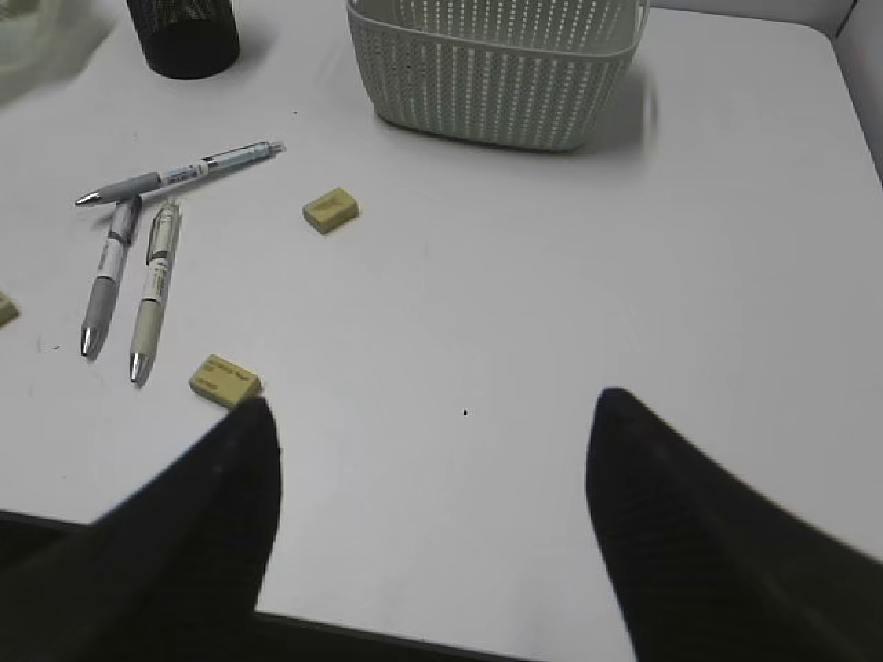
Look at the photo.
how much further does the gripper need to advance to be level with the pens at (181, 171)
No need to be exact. I'd say 36 centimetres.
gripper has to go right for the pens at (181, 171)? No.
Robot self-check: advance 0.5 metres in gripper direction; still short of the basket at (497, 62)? No.
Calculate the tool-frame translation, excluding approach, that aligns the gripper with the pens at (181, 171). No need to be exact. In the gripper frame, pointing the fingers straight at the pens at (181, 171) calls for a shift of 17 centimetres to the left and 4 centimetres down.
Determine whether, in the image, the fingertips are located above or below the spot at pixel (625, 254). The fingertips appear below the spot at pixel (625, 254) in the image.
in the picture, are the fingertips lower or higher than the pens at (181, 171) In the picture, the fingertips appear lower than the pens at (181, 171).
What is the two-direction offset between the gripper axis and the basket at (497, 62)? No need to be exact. You'd move 5 centimetres to the right and 3 centimetres up.
